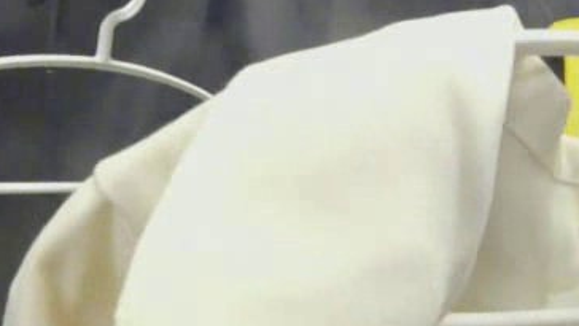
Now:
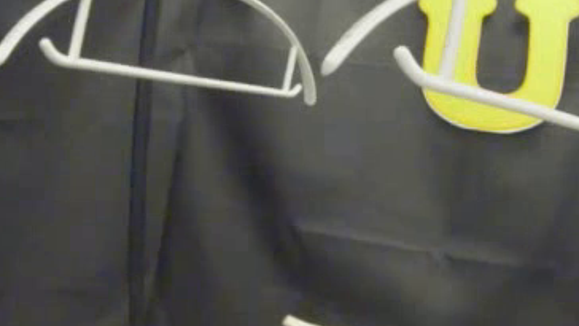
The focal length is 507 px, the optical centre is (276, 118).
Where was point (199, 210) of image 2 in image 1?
hidden
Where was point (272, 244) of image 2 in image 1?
hidden
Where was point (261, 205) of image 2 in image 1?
hidden
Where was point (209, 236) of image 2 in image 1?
hidden
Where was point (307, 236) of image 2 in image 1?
hidden
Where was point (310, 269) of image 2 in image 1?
out of view
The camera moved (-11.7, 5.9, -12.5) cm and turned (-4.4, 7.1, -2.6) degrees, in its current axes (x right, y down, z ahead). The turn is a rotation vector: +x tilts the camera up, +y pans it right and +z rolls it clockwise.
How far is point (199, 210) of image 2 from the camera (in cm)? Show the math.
Match in image 1: hidden, so can't triangulate
Depth ≈ 111.5 cm
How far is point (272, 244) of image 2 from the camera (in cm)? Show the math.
Match in image 1: hidden, so can't triangulate
Depth ≈ 104.0 cm
